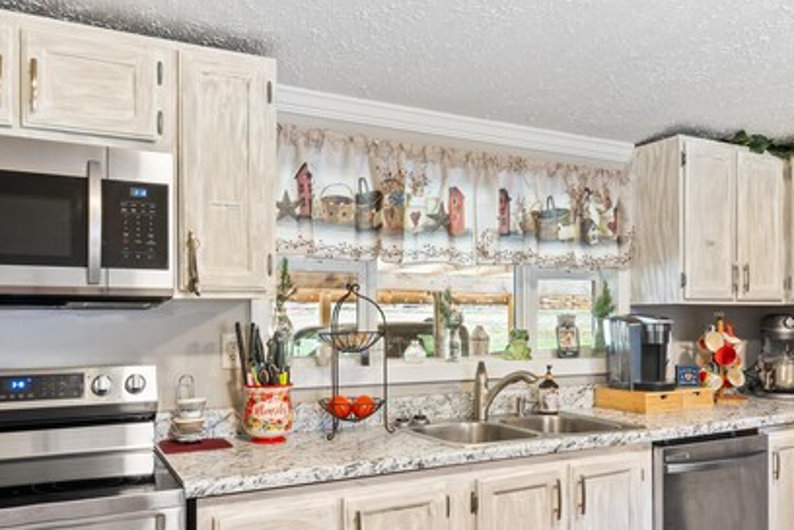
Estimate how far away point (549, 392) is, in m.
3.004
